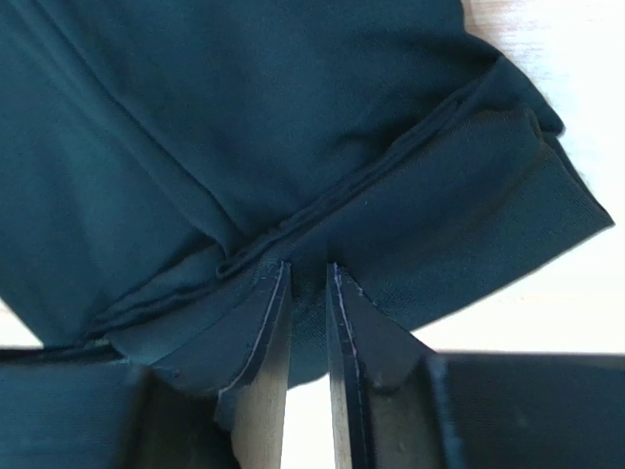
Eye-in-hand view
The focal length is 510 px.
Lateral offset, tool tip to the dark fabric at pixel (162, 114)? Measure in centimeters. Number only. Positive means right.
-4.9

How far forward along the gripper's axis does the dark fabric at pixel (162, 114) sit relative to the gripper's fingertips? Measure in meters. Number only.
0.056

